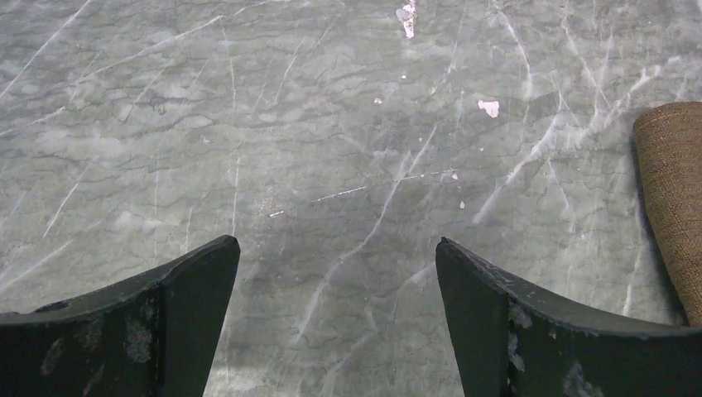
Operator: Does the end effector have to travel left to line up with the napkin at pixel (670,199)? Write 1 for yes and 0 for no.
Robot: 0
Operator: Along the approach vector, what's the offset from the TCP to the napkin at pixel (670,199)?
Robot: The gripper's remaining advance to be level with the napkin at pixel (670,199) is 2.6 cm.
